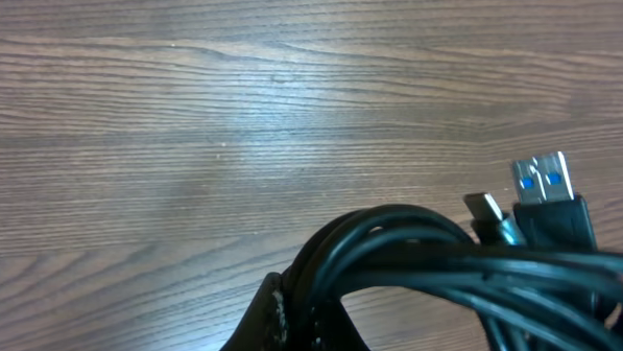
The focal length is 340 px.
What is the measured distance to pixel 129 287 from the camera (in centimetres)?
27.1

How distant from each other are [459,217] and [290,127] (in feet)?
0.63

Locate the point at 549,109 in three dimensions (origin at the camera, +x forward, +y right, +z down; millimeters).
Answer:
(361, 252, -70)

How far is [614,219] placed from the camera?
0.40 meters

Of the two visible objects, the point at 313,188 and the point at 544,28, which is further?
the point at 544,28

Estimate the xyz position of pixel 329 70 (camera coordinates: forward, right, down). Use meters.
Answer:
(0.299, 0.015, -0.093)

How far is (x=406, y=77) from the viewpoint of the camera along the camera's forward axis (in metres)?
0.32

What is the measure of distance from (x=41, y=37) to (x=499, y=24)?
0.40 meters

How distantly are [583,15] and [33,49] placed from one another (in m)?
0.52

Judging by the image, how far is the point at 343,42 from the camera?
0.30m

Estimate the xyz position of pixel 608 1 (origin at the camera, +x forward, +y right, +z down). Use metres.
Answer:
(0.370, 0.322, -0.188)

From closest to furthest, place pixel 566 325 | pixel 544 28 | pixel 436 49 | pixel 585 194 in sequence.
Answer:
1. pixel 566 325
2. pixel 436 49
3. pixel 544 28
4. pixel 585 194

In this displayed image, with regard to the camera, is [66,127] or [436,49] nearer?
[66,127]

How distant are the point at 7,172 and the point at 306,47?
0.25 metres

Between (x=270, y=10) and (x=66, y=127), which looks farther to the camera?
(x=270, y=10)

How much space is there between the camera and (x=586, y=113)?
0.37 metres

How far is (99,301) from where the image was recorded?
266mm

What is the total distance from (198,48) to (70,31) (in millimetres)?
93

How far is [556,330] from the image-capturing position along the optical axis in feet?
0.34

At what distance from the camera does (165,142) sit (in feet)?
0.89

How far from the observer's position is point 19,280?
0.25 metres

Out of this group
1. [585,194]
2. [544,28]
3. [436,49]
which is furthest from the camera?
[585,194]

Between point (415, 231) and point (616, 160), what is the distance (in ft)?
1.41
